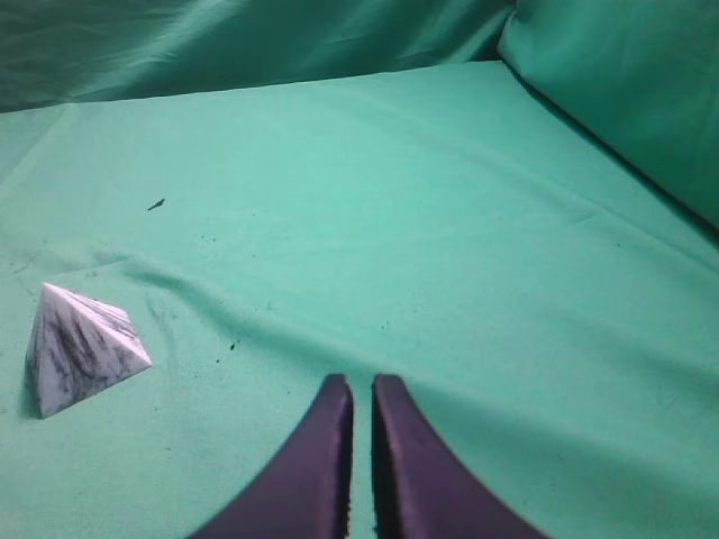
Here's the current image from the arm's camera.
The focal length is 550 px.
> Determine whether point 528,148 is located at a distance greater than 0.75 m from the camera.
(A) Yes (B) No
B
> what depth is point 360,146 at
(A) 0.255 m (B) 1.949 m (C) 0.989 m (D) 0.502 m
D
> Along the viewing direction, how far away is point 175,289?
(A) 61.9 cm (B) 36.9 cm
B
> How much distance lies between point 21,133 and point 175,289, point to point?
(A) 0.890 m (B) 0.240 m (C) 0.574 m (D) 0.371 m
D
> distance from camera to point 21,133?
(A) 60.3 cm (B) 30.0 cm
A
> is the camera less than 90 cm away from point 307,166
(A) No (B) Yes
B
